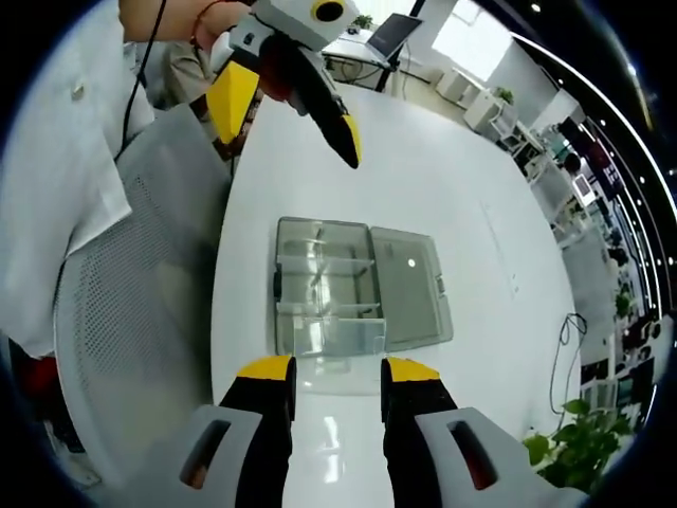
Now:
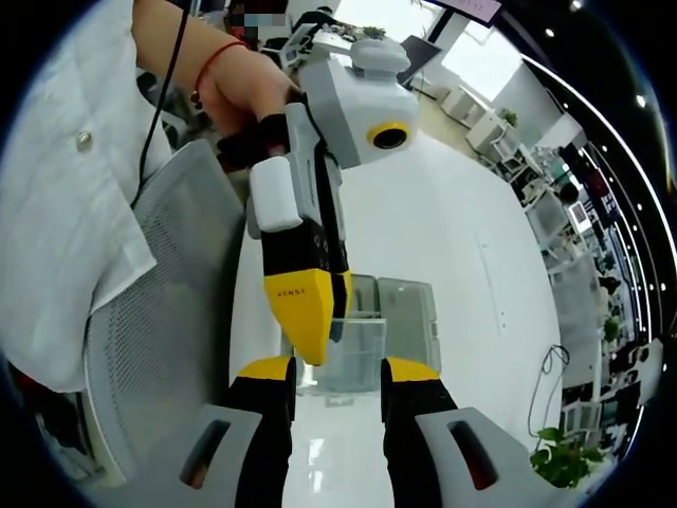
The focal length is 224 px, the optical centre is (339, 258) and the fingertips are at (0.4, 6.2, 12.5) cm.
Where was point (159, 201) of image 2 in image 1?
[141, 157]
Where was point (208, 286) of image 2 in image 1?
[192, 251]
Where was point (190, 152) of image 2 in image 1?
[173, 115]
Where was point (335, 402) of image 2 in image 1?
[331, 369]
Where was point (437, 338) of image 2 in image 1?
[444, 295]
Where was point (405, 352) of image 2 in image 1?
[408, 314]
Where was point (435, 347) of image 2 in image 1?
[443, 306]
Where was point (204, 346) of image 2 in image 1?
[186, 315]
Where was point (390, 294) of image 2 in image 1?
[387, 245]
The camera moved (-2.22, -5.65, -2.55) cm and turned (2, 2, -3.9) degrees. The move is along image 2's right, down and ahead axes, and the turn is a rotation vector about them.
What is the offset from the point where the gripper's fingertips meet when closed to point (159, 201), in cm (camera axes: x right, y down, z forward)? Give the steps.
Same point in image 1: (141, 157)
Lens distortion: too large to triangulate
Depth by eye ≈ 17.1 cm
Right of the camera ≈ -18.7 cm
Down from the camera ≈ -5.9 cm
Offset = (right, down, depth) - fingertips = (-18.7, -5.9, 17.1) - (0.4, 6.2, 12.5) = (-19.1, -12.1, 4.6) cm
If I closed now, would that point be between the fingertips? no
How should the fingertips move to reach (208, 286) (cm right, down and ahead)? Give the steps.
Same point in image 1: (192, 251)
Lens distortion: too large to triangulate
Depth by eye ≈ 26.1 cm
Right of the camera ≈ -17.4 cm
Down from the camera ≈ 3.7 cm
Offset = (right, down, depth) - fingertips = (-17.4, 3.7, 26.1) - (0.4, 6.2, 12.5) = (-17.8, -2.5, 13.6) cm
If I closed now, would that point be between the fingertips? no
